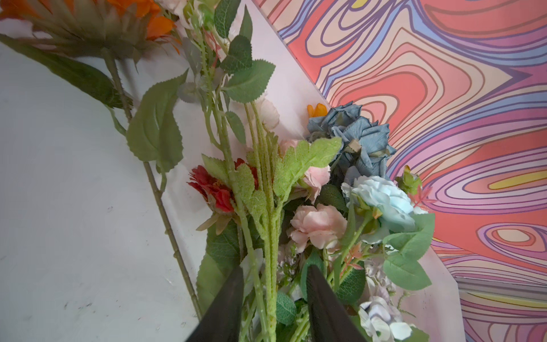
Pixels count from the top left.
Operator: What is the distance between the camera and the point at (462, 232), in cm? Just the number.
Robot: 56.5
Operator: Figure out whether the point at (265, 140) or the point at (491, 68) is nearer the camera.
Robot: point at (265, 140)
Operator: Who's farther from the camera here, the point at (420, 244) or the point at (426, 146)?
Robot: point at (426, 146)
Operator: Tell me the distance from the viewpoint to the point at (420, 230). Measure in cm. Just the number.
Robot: 18.7
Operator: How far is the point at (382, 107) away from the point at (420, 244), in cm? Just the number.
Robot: 31.2
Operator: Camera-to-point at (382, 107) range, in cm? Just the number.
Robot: 41.6
